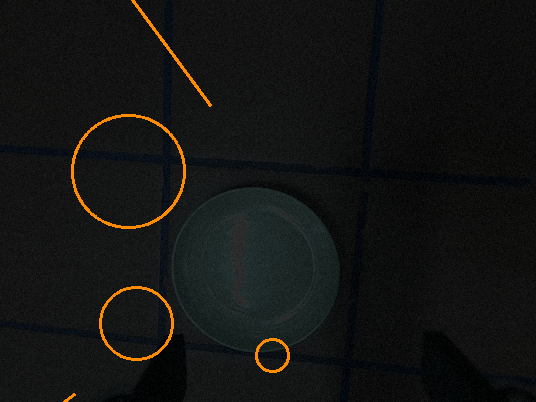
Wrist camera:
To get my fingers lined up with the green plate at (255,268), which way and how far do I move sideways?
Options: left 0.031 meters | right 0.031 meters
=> left 0.031 meters
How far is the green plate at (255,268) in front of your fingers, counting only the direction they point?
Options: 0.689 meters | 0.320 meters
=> 0.320 meters
